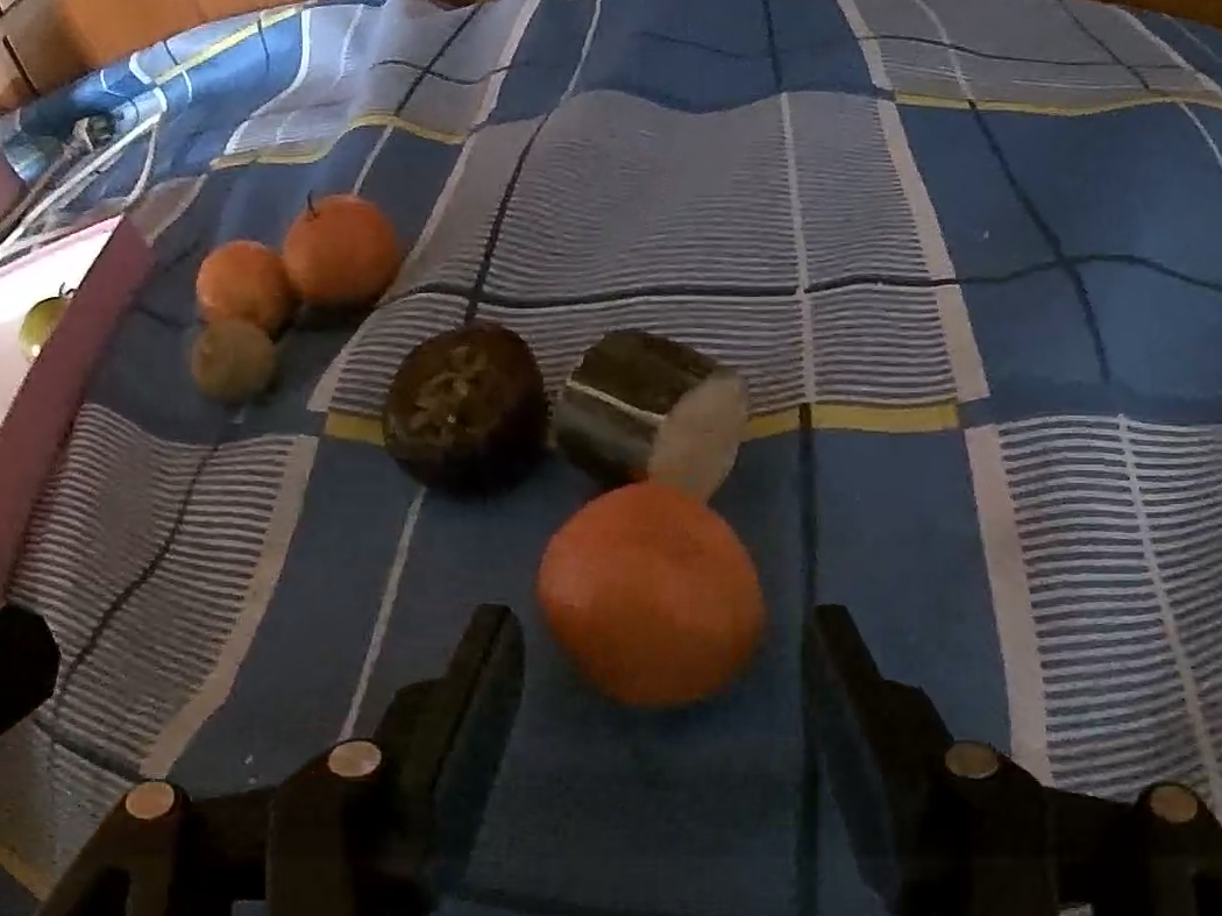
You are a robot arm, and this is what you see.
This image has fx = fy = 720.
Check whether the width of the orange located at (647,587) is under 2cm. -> no
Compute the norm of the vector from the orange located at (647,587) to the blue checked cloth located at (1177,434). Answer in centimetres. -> Approximately 13.7cm.
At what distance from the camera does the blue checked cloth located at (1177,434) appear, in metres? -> Its depth is about 0.146m.
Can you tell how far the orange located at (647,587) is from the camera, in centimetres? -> It's roughly 11.4cm from the lens.
